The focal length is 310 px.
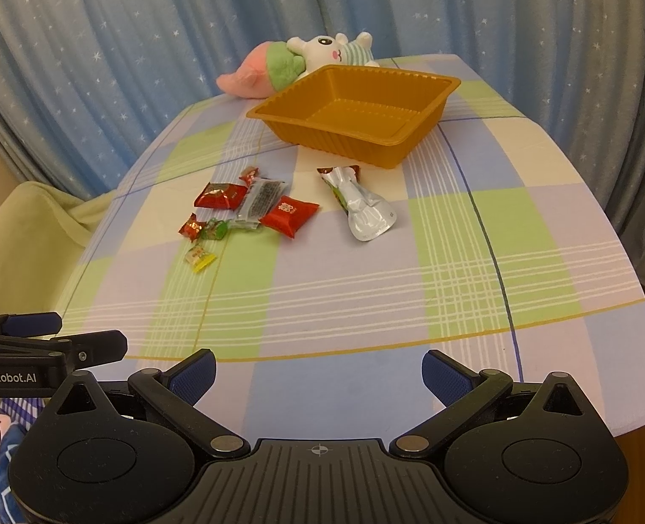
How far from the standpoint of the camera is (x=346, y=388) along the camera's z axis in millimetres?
233

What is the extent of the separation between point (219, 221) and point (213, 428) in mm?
348

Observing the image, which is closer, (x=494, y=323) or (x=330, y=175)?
(x=494, y=323)

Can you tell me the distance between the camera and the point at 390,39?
28.76 inches

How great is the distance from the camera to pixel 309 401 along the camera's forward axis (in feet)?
0.766

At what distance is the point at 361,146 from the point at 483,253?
196mm

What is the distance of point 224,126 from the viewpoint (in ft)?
2.049

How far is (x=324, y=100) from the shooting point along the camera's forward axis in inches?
21.37

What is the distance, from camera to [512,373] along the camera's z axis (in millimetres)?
202

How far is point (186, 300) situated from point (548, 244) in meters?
0.394

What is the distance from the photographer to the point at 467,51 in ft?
2.403

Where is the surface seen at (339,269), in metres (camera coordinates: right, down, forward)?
(0.016, 0.008, 0.309)

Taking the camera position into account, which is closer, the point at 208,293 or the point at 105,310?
the point at 208,293

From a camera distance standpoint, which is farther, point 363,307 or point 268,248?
point 268,248

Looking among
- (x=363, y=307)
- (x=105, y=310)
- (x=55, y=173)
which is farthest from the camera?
(x=55, y=173)

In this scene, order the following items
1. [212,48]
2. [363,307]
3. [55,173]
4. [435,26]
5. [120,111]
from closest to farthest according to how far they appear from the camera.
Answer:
[363,307] → [435,26] → [212,48] → [120,111] → [55,173]

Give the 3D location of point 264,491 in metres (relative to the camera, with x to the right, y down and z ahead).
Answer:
(-0.010, 0.038, 0.042)

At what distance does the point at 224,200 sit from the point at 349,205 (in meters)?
0.176

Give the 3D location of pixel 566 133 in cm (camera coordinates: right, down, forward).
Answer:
(94.4, -51.4, 88.4)

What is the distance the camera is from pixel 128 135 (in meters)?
0.949

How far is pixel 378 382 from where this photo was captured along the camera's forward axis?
0.754 feet

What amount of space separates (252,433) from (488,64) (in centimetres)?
109.4

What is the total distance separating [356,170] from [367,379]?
10.38 inches
